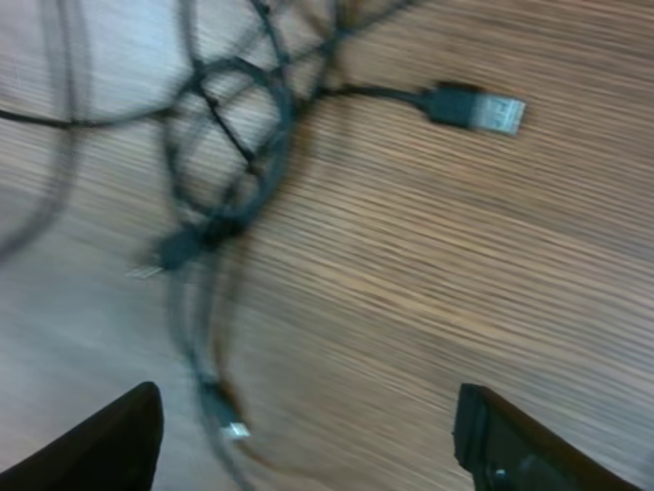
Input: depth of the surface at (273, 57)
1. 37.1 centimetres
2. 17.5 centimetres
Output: 2
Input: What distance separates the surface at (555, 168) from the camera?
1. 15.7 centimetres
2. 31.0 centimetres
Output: 1
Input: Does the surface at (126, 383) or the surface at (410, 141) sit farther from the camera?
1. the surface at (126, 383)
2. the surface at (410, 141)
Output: 1
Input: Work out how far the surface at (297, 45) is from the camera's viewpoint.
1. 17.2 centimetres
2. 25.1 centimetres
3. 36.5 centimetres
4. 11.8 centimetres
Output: 1
